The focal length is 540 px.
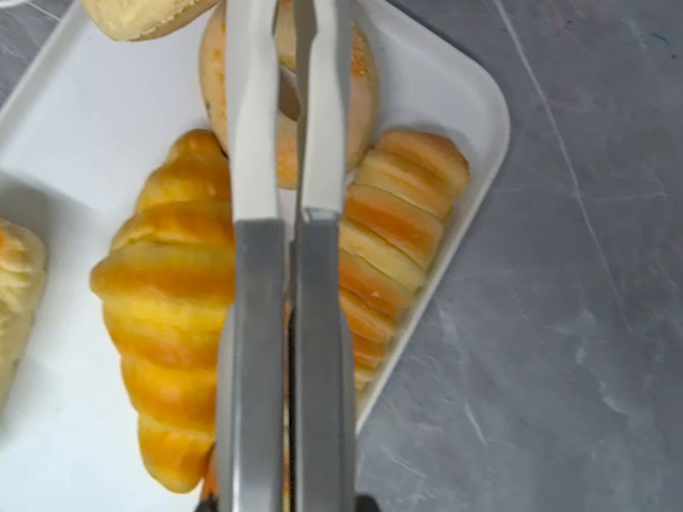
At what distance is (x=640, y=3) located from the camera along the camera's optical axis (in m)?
0.318

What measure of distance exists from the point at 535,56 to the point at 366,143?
0.116 meters

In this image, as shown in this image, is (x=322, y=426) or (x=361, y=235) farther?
(x=361, y=235)

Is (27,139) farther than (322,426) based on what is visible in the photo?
Yes

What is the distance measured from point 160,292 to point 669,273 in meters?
0.267

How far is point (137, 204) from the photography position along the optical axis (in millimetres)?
238

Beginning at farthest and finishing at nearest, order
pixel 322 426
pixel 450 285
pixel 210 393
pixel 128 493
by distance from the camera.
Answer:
pixel 450 285 > pixel 128 493 > pixel 210 393 > pixel 322 426

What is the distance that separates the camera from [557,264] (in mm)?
303

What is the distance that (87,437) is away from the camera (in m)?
0.253

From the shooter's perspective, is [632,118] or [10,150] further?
[632,118]

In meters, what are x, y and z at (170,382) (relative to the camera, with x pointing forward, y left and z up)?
(0.221, 0.071, -0.049)

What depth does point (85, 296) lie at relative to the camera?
0.254m

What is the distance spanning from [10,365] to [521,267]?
10.04 inches

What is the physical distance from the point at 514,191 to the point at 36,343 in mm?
253

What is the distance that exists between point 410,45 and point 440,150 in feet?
0.208

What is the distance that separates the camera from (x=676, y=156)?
318 millimetres

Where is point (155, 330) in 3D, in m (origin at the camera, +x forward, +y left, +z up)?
(0.215, 0.076, -0.028)

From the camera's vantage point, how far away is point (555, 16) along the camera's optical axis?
30.8cm

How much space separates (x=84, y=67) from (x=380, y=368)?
0.669 feet

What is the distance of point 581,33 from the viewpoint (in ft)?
1.019

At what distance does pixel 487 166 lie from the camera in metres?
0.288

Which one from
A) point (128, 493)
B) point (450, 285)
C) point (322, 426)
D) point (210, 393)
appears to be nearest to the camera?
point (322, 426)

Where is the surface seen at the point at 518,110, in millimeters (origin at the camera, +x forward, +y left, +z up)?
(302, -94, 75)
